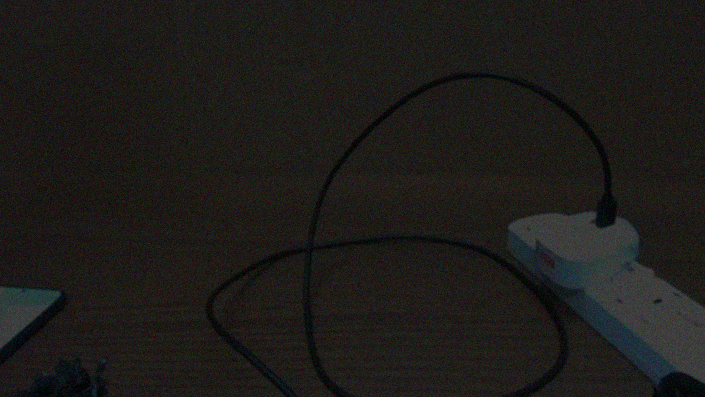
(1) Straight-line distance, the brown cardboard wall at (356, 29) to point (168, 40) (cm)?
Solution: around 21.4 cm
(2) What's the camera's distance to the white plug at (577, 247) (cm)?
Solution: around 37.3 cm
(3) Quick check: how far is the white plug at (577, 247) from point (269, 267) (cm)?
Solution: around 24.9 cm
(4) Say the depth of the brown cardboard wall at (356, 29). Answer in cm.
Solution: around 58.4 cm
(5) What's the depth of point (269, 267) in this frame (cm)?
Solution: around 47.8 cm
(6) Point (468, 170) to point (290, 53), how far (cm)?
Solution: around 23.5 cm
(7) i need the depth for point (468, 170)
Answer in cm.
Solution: around 62.3 cm
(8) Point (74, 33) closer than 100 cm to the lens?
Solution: yes
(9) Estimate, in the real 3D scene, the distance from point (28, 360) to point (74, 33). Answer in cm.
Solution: around 40.5 cm
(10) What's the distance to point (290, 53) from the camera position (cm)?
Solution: around 60.9 cm
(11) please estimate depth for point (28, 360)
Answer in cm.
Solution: around 39.2 cm
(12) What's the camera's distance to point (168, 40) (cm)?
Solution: around 63.0 cm
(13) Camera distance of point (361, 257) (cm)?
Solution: around 48.1 cm
